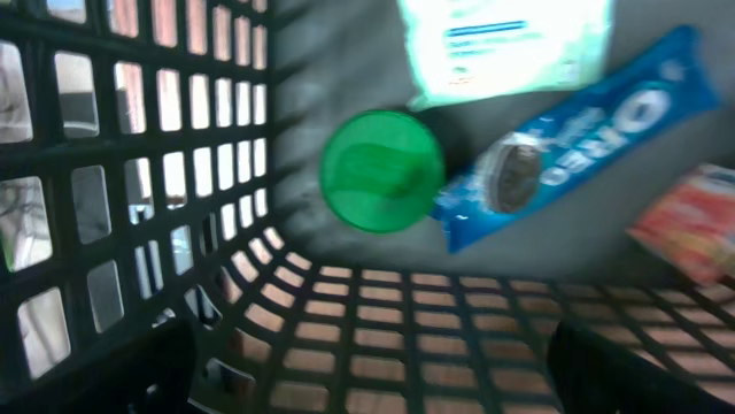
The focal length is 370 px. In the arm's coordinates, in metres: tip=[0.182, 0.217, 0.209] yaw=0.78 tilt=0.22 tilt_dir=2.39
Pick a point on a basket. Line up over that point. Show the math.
Basket: pixel (146, 242)
Going straight down, the gripper lands at: (370, 221)
Gap right in the picture ≈ -0.095 m
Gap up in the picture ≈ 0.003 m
Picture right, in the arm's axes = (cos(yaw), sin(yaw)) = (cos(0.78), sin(0.78)) = (0.711, 0.703)
Picture up, in the arm's axes = (-sin(yaw), cos(yaw)) = (-0.703, 0.711)
Move = gap right × picture right + gap up × picture up = -0.095 × (0.711, 0.703) + 0.003 × (-0.703, 0.711) = (-0.070, -0.065) m
Goal = tip + move = (0.182, 0.217) + (-0.070, -0.065) = (0.112, 0.152) m
Length of the move = √((-0.070)² + (-0.065)²) = 0.096 m
Already lined up (within 0.02 m)? 0.096 ≥ 0.02, so no
